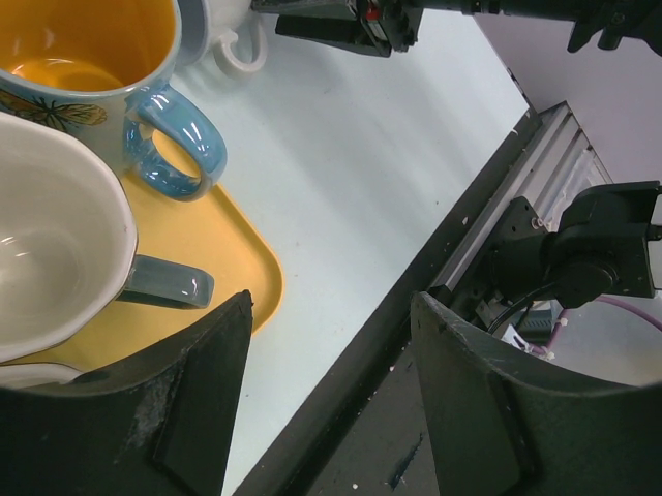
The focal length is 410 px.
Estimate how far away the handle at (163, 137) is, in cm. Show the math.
Real size ≈ 4.6 cm
Edge pixels: (136, 113), (214, 183)
Apparent size = sqrt((214 - 136)^2 + (183 - 113)^2) = 105 px
Depth = focal length * real size / apparent size = 410 * 4.6 / 105 = 18.0 cm
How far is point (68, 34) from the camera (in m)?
0.22
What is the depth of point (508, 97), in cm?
50.1
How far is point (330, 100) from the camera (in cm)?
35.2
